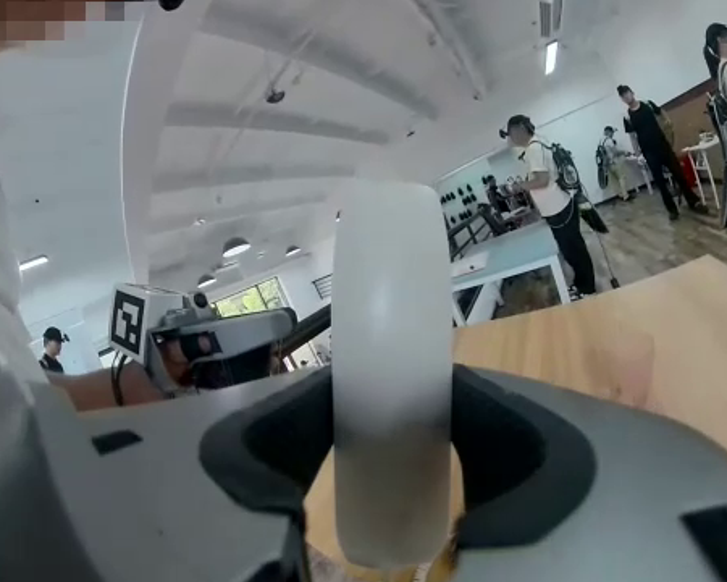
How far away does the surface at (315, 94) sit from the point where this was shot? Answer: about 297 centimeters
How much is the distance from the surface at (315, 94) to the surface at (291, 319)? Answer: about 410 centimeters
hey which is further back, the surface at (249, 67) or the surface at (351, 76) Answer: the surface at (351, 76)
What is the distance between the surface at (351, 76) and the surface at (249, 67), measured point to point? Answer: about 139 centimeters
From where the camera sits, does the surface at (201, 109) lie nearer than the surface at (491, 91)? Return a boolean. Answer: true
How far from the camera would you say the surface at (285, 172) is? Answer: about 473 centimeters
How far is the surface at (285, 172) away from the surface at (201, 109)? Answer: about 246 centimeters
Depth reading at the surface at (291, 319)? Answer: about 22 centimeters
